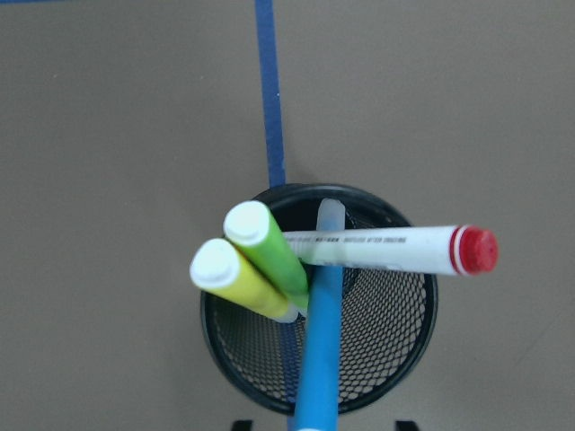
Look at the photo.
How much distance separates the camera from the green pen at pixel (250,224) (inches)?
5.1
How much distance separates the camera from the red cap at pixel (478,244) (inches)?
4.8
